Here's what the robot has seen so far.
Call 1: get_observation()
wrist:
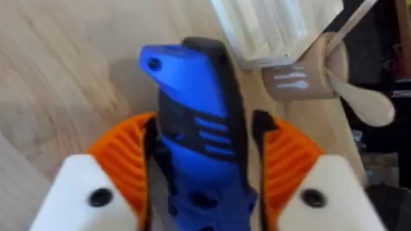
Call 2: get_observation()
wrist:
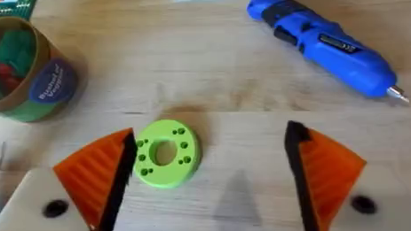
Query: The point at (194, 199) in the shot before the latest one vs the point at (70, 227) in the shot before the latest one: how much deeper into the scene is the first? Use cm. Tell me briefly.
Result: Around 7.9 cm deeper.
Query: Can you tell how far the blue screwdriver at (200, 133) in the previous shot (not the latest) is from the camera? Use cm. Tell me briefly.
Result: It's roughly 18.1 cm from the lens.
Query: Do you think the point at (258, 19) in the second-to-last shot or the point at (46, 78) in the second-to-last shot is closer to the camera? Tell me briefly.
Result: It looks like the point at (46, 78) in the second-to-last shot is nearer.
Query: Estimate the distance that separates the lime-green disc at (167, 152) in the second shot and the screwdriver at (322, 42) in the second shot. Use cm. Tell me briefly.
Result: Looks like 23.8 cm.
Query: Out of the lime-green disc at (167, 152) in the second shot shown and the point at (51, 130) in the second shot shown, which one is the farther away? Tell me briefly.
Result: The more distant is the point at (51, 130) in the second shot shown.
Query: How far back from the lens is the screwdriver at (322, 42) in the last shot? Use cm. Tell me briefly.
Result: The camera is 39.5 cm from the screwdriver at (322, 42) in the last shot.
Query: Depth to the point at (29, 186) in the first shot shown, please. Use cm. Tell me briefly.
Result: Somewhere near 17.2 cm.
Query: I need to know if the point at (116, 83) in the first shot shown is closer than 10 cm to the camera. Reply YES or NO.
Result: NO.
